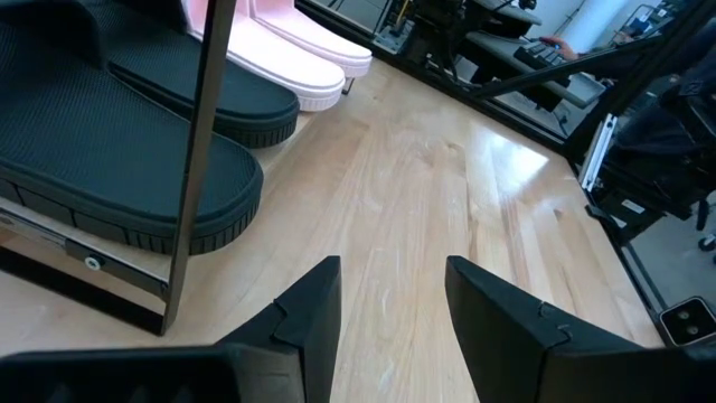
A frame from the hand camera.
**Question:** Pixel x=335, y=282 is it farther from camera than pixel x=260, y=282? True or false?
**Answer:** False.

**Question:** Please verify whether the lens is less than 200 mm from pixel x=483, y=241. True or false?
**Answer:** False.

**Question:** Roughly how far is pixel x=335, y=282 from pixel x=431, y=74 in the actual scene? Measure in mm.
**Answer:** 660

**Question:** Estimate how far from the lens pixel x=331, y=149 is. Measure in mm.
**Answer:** 381

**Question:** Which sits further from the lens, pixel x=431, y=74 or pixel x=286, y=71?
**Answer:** pixel x=431, y=74

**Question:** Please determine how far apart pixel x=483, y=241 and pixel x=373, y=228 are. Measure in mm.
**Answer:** 130

